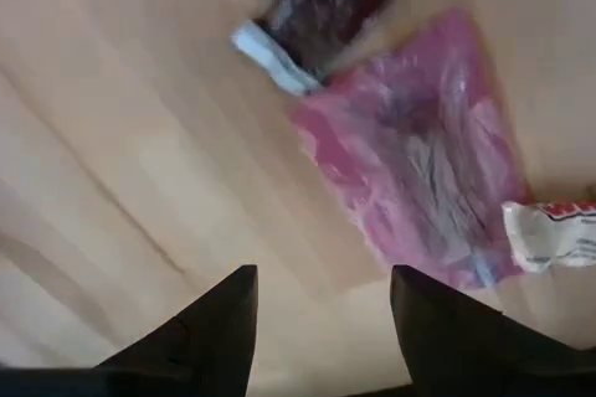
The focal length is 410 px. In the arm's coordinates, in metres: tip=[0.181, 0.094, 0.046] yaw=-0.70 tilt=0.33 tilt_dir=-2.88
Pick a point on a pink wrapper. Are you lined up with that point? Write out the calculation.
Pink wrapper: pixel (404, 132)
Spot straight below the gripper: (352, 185)
Gap right in the image ≈ 0.015 m
Gap up in the image ≈ 0.024 m
Image right, in the arm's axes = (cos(yaw), sin(yaw)) = (cos(-0.70), sin(-0.70)) = (0.765, -0.644)
Image up, in the arm's axes = (-sin(yaw), cos(yaw)) = (0.644, 0.765)
Move = gap right · image right + gap up · image up = 0.015 · (0.765, -0.644) + 0.024 · (0.644, 0.765) = (0.027, 0.009) m
New position = tip + move = (0.181, 0.094) + (0.027, 0.009) = (0.208, 0.103) m
Length of the move = √(0.027² + 0.009²) = 0.028 m
Lined up (within 0.02 m)? 0.028 ≥ 0.02, so no
